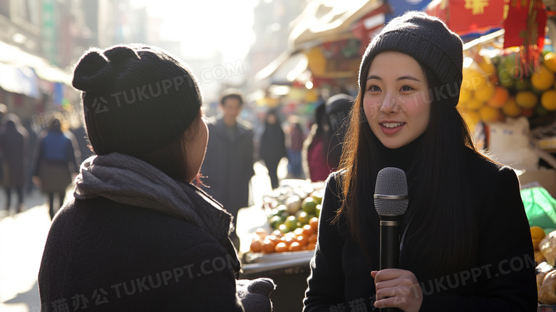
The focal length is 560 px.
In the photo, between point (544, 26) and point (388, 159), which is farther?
point (544, 26)

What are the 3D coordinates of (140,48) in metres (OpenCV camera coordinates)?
(-0.43, -0.33, 1.74)

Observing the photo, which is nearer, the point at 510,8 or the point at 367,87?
the point at 367,87

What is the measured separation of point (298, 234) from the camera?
4820 millimetres

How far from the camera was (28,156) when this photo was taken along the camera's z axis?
52.6 ft

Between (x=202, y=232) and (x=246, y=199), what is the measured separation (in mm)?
5628

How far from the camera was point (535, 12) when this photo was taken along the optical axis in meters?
3.98

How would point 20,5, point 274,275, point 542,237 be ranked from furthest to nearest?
point 20,5
point 274,275
point 542,237

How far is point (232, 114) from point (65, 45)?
113ft

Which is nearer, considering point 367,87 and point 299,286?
point 367,87

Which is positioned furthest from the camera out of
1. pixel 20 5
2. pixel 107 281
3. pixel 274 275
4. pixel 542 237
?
pixel 20 5

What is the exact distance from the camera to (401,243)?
2086 mm

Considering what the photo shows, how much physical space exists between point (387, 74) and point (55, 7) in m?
38.8

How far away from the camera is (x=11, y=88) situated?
49.8 ft

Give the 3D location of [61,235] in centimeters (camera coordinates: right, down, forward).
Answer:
(-64, 24, 166)

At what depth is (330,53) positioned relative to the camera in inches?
374

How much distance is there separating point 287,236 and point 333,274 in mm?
2562

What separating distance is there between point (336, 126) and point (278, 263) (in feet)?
5.74

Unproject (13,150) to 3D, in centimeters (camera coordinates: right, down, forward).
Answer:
(-613, -13, 1290)

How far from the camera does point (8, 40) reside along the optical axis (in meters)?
25.2

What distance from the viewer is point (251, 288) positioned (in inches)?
75.7

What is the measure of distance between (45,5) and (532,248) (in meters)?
37.1

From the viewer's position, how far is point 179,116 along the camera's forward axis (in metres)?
1.70
